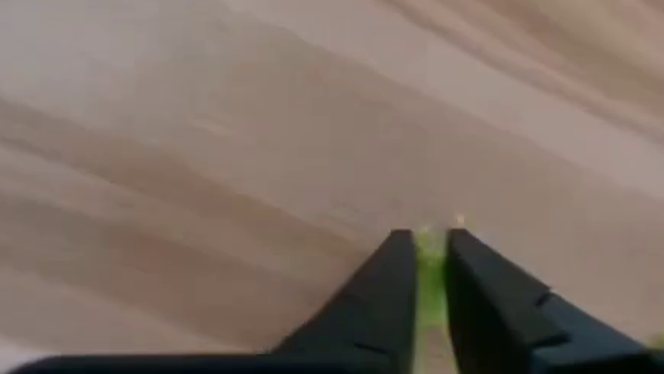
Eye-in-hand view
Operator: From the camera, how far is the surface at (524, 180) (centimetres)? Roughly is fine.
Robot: Relative to the camera, the surface at (524, 180) sits at a depth of 11 cm.
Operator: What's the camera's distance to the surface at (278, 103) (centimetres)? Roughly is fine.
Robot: The distance from the camera to the surface at (278, 103) is 11 cm.
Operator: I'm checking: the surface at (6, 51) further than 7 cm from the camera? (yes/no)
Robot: Yes.
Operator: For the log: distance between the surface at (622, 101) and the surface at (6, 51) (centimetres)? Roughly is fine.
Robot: distance from the surface at (622, 101) to the surface at (6, 51) is roughly 13 cm
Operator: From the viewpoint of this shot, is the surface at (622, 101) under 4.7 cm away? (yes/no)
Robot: No.
